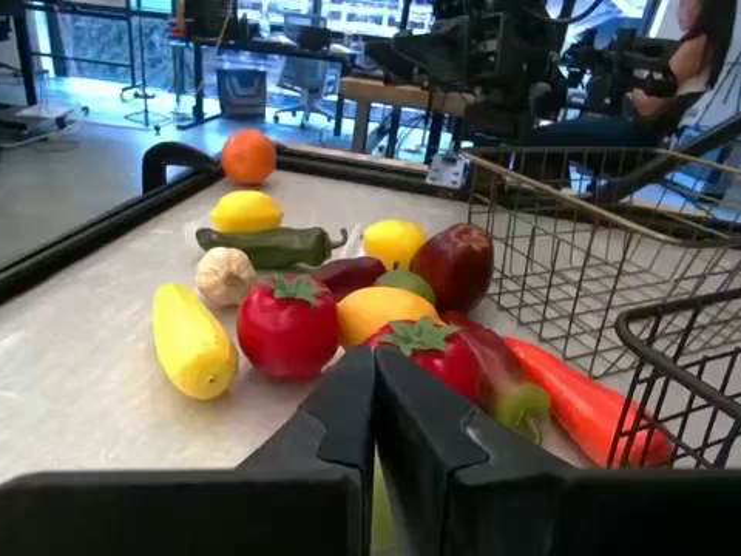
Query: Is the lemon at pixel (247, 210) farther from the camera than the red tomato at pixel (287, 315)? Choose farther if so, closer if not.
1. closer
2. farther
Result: 2.
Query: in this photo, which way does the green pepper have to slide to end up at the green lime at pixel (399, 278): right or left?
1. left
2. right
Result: 2.
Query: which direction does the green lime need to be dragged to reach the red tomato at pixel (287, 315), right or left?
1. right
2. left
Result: 2.
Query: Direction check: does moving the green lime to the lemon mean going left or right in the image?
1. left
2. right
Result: 1.
